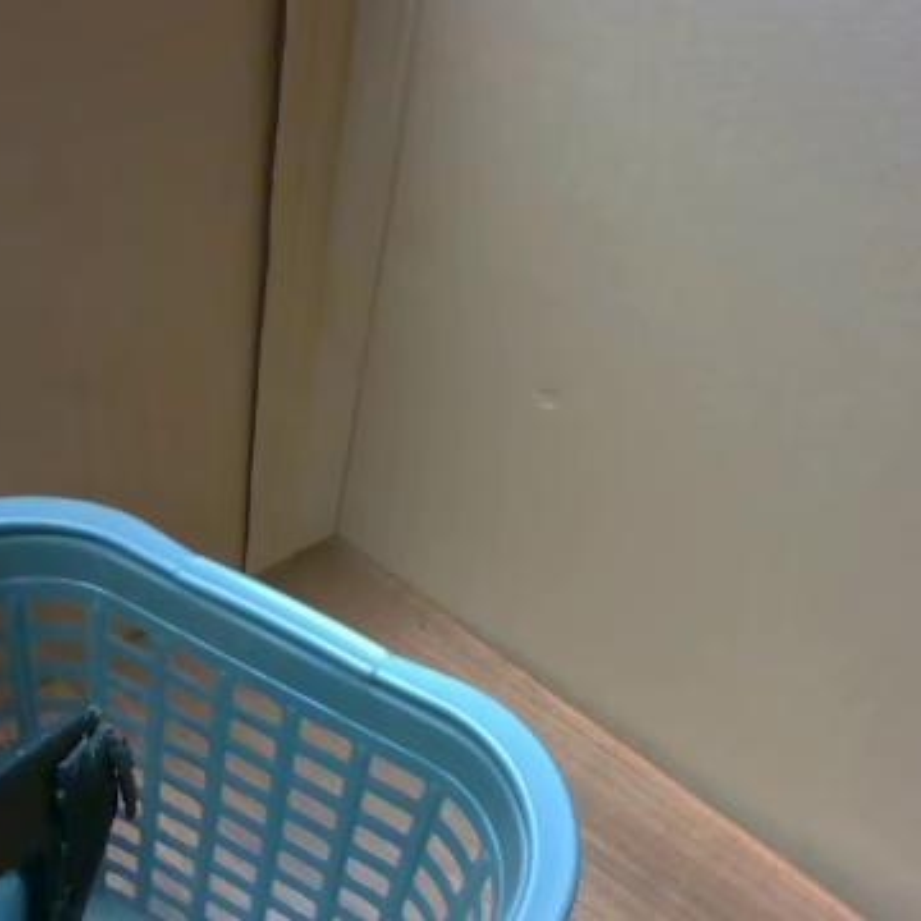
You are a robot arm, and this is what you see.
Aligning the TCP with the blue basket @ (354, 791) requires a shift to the left.
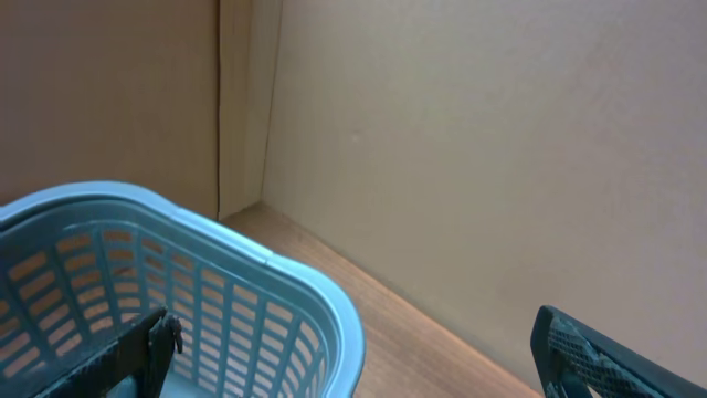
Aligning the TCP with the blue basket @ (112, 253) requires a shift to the left.
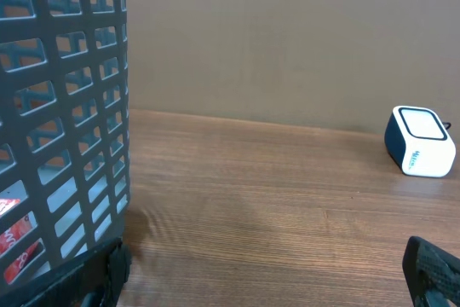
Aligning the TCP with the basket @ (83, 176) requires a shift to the left.
